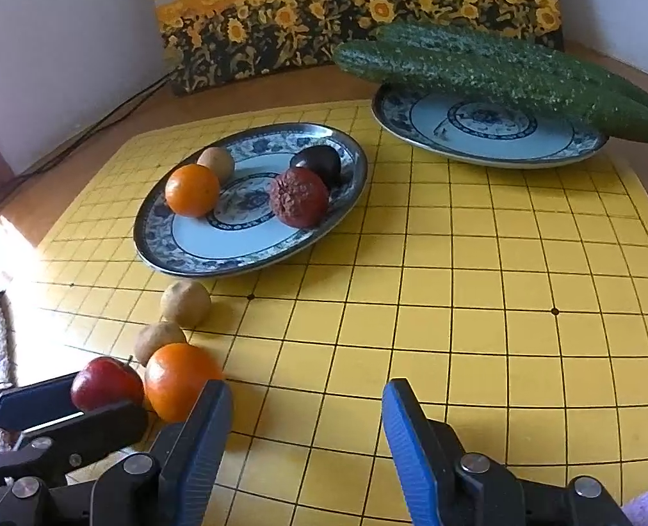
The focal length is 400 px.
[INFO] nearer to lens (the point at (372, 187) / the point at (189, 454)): the point at (189, 454)
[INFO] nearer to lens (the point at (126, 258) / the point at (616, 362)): the point at (616, 362)
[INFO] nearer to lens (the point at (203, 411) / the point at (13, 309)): the point at (203, 411)
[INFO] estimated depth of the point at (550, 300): 0.154 m
